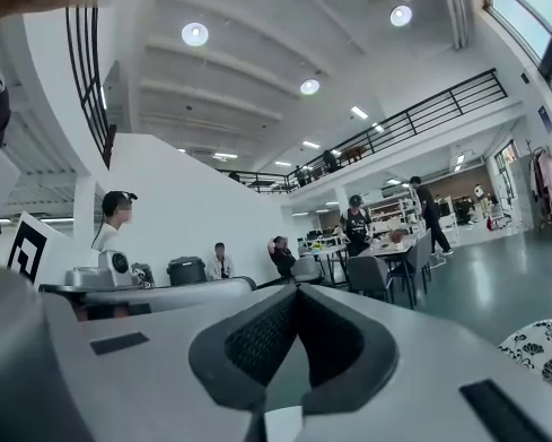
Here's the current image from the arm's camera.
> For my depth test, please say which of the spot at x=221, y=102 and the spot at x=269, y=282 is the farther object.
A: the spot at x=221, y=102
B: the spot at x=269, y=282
A
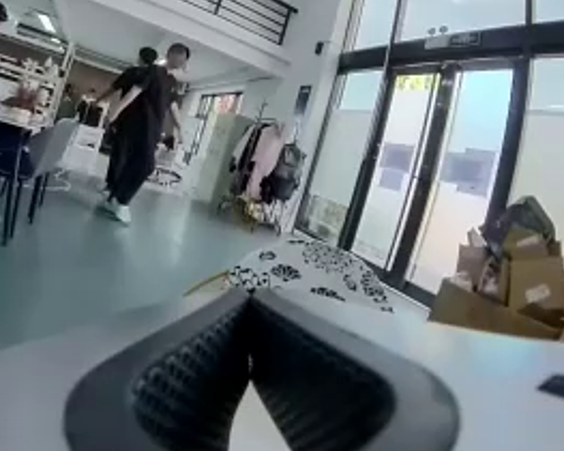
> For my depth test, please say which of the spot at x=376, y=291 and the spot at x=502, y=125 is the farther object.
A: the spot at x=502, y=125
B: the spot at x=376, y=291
A
